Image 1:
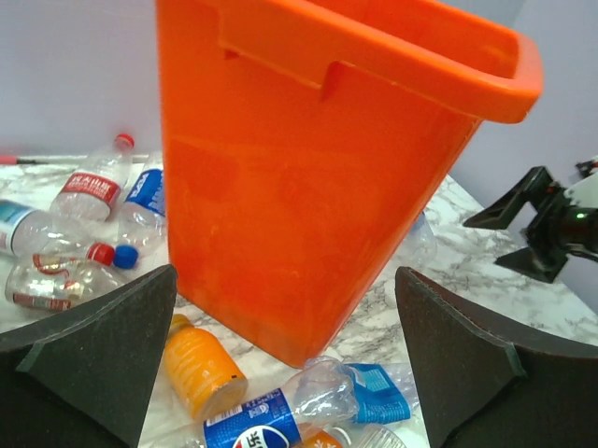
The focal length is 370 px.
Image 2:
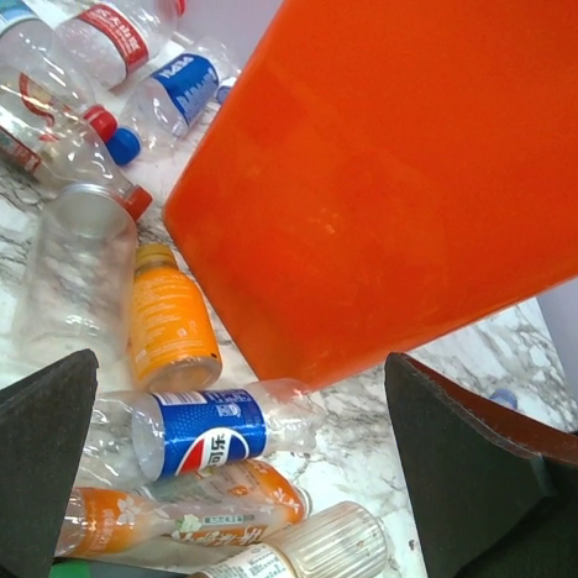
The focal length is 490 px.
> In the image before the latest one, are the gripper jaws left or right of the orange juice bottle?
right
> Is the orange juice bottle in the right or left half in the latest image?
left
